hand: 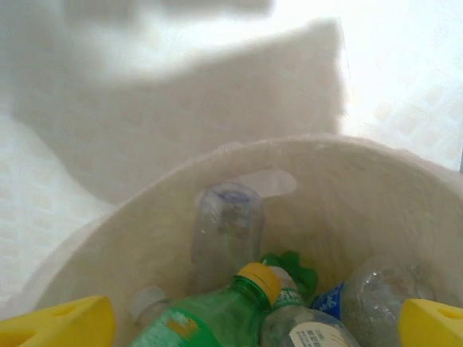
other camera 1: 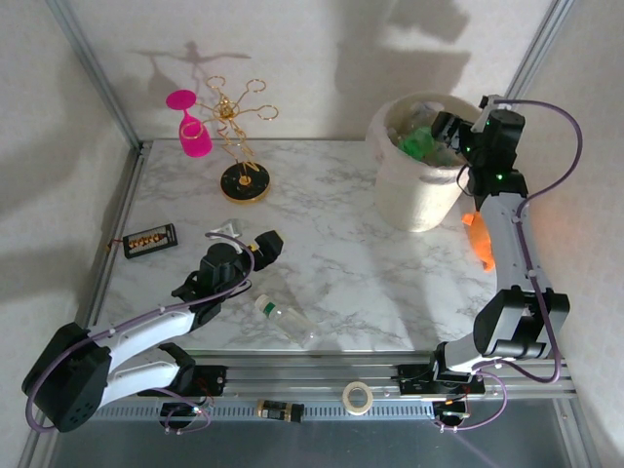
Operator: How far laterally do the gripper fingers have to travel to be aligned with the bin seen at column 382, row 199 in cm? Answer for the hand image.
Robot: 8.3 centimetres to the right
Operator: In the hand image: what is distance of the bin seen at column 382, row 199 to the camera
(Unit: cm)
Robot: 20.6 centimetres
